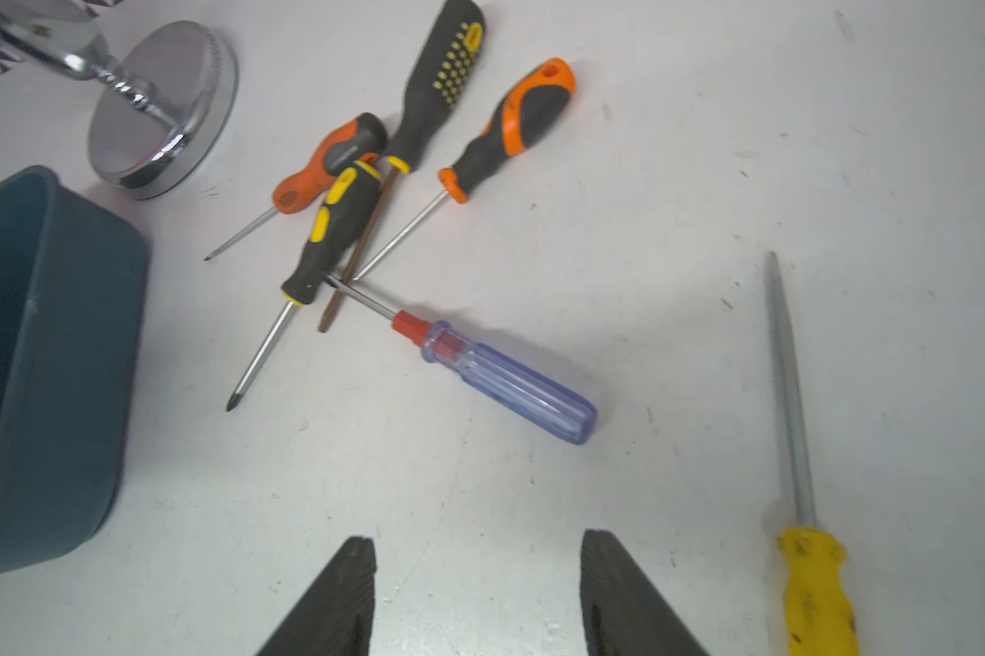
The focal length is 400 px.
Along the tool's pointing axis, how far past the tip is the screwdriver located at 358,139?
0.179 meters
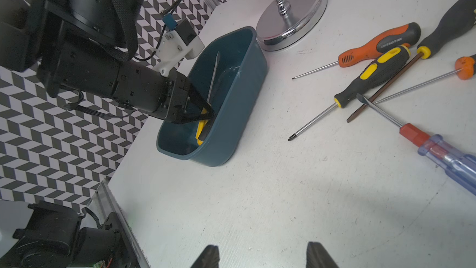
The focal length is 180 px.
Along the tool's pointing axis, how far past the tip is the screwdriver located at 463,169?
0.051 meters
